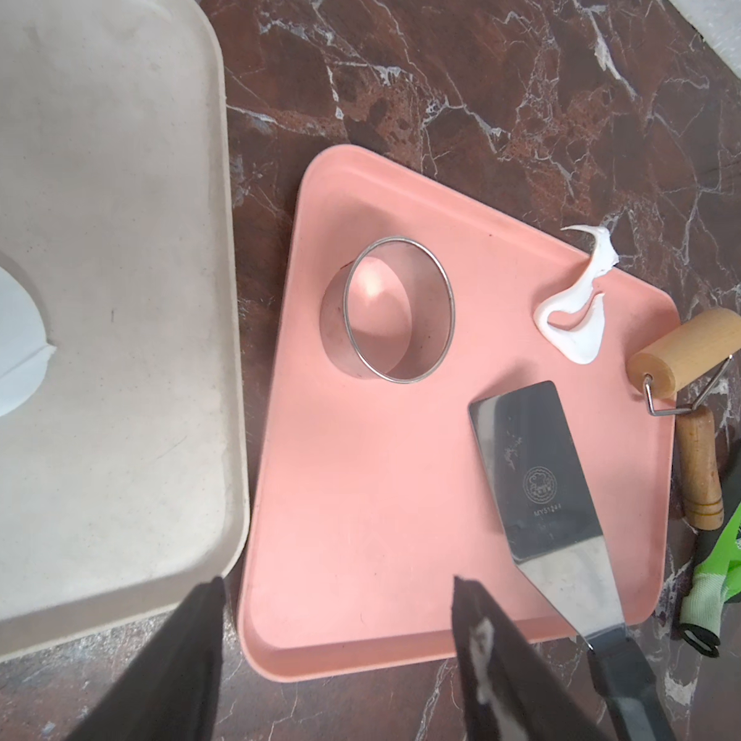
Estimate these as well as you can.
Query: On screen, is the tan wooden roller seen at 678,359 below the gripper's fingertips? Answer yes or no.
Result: No.
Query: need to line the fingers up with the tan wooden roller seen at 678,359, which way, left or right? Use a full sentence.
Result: In the photo, the tan wooden roller seen at 678,359 is found to the right of the gripper.
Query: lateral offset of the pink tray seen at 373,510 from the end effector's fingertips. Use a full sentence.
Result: Centering the tool tip on the pink tray seen at 373,510 calls for a sideways translation of 2.3 centimetres to the right.
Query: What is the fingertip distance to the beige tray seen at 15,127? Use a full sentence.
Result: The distance from the fingertips to the beige tray seen at 15,127 is 20.9 centimetres.
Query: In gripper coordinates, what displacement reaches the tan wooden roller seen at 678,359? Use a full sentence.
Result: Move the gripper 27.4 centimetres to the right, 5.5 centimetres down and 23.6 centimetres forward.
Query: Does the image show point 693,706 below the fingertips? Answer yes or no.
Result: Yes.
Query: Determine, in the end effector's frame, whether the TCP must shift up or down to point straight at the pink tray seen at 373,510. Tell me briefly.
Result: Move the gripper down.
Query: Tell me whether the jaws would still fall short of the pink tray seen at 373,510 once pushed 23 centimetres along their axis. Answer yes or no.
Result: No
